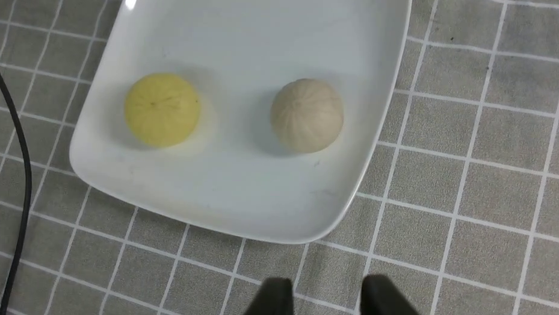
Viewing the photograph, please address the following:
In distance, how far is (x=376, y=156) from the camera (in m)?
0.396

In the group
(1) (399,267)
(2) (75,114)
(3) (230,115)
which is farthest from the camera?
(2) (75,114)

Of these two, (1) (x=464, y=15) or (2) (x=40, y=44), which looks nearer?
(1) (x=464, y=15)

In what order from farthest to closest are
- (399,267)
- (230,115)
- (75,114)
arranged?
(75,114) → (230,115) → (399,267)

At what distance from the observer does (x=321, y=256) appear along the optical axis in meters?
0.392

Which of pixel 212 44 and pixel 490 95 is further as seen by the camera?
pixel 212 44

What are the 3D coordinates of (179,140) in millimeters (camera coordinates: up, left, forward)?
(13, 77, 424)

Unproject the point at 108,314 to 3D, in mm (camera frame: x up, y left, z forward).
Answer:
(-127, 138, 445)

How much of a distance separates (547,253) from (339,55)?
20.1 cm

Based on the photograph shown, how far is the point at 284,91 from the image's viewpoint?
1.267ft

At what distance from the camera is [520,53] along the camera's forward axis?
0.380 m

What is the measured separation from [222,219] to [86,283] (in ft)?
0.450

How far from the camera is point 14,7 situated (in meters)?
0.570

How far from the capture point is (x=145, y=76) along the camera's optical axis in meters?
0.471

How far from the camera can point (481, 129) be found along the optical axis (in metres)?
0.375

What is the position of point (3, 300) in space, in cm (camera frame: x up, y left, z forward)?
(-12.4, 23.9, 48.1)

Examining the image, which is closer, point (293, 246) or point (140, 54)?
point (293, 246)

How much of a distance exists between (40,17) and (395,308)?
1.796 feet

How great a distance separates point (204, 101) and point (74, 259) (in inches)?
6.92

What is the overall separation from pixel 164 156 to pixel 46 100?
6.11 inches

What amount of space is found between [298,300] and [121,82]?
0.771 feet

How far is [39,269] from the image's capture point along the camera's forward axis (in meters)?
0.481

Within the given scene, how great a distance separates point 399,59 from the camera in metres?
0.388
